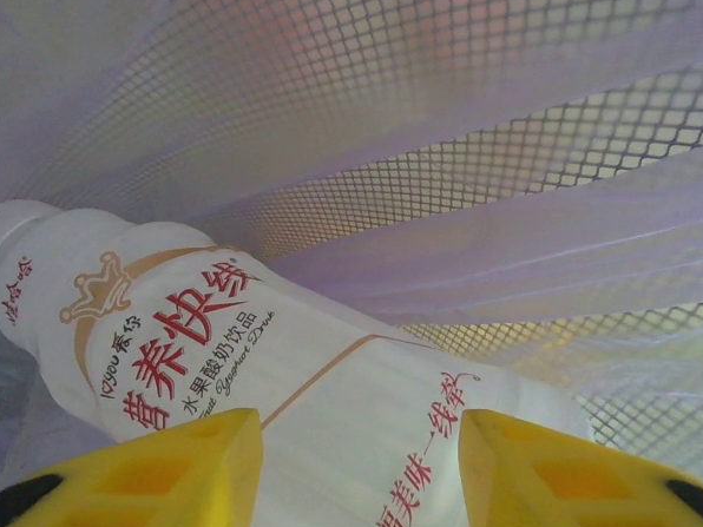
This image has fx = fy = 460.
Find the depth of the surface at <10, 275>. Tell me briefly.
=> Looking through the camera, the surface at <10, 275> is about 0.145 metres away.
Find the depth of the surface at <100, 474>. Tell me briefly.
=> Looking through the camera, the surface at <100, 474> is about 0.063 metres away.
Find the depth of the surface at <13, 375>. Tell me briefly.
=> Looking through the camera, the surface at <13, 375> is about 0.230 metres away.
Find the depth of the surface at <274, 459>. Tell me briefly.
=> Looking through the camera, the surface at <274, 459> is about 0.105 metres away.
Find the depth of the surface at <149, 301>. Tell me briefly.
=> Looking through the camera, the surface at <149, 301> is about 0.124 metres away.
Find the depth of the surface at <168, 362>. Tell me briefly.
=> Looking through the camera, the surface at <168, 362> is about 0.117 metres away.
